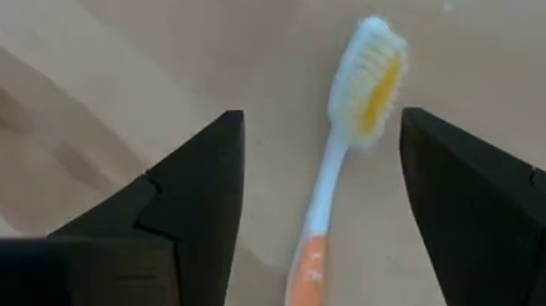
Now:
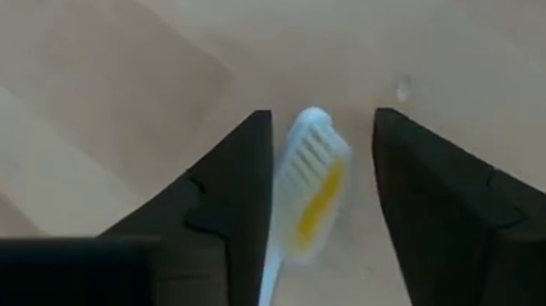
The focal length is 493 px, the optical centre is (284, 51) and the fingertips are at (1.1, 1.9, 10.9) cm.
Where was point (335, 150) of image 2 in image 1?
[394, 46]
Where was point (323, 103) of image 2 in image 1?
[381, 15]
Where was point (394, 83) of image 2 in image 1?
out of view
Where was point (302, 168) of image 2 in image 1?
[365, 63]
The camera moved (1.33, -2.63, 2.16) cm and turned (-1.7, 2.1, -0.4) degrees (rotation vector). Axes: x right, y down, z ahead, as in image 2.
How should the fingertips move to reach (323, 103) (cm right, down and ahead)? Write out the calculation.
In image 1: (381, 15)
Lens distortion: small
Corrected for the turn = (381, 15) rotated by (1.7, -2.1, 0.4) degrees = (363, 1)
Shift in y = 1 - 103 = -102 px
Pixels from centre = 1 - 51 = -50 px
Depth = (focal length × move down - pixels from centre × move ahead) / shift = (493 × (-2.63) - (-50) × 2.16) / (-102) = (-1296.59 - (-108)) / (-102) = -1188.59 / (-102) = 11.7 cm
Right of the camera = (x - centre x) × depth / focal length = (323 - 284) × 11.7 / 493 = 0.9 cm
Down from the camera = (y - centre y) × depth / focal length = (103 - 51) × 11.7 / 493 = 1.2 cm
Offset = (right, down, depth) - fingertips = (0.9, 1.2, 11.7) - (1.1, 1.9, 10.9) = (-0.2, -0.7, 0.8) cm
Would closing now pinch that exact spot? maybe
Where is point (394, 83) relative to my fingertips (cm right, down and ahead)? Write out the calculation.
In image 1: out of view, so can't triangulate
Depth by eye ≈ 11.9 cm
Right of the camera = (x - centre x) × depth / focal length = (394 - 284) × 11.9 / 493 = 2.7 cm
Down from the camera = (y - centre y) × depth / focal length = (83 - 51) × 11.9 / 493 = 0.8 cm
Offset = (right, down, depth) - fingertips = (2.7, 0.8, 11.9) - (1.1, 1.9, 10.9) = (1.6, -1.1, 1.0) cm
Would closing now pinch that exact spot? maybe
